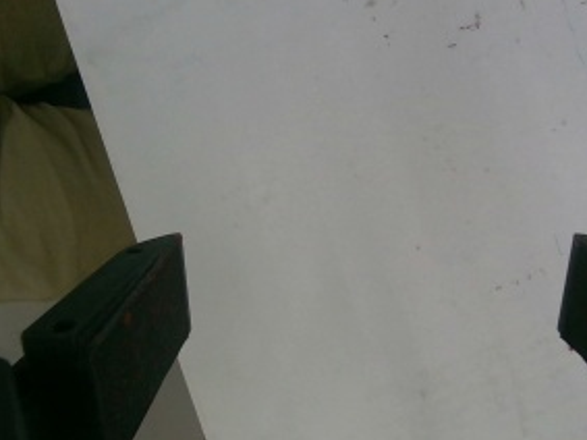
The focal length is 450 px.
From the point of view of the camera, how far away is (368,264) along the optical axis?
0.928ft

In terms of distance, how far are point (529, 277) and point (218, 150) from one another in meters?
0.21

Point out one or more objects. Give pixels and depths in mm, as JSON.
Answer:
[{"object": "bare sheet", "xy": [359, 138], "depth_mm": 282}]

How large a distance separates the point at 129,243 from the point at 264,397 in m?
0.20

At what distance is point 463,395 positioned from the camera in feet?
0.91

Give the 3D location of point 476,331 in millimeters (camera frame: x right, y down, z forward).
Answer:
(117, 71, 278)

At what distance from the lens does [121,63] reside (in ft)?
0.96

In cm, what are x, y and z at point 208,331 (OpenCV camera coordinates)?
(-5.3, 7.0, 28.9)

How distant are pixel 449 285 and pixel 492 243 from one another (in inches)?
1.51

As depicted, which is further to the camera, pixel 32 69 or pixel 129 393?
pixel 32 69

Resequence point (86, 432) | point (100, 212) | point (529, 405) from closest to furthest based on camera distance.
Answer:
point (86, 432) → point (529, 405) → point (100, 212)

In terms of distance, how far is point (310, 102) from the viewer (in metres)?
0.28

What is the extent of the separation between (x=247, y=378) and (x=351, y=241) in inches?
4.29

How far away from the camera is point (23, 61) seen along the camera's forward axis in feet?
1.47

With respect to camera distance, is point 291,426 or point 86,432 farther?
point 291,426

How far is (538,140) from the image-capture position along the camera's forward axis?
0.28 m

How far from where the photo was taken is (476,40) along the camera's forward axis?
0.28 metres

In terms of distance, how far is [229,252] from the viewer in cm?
28.8
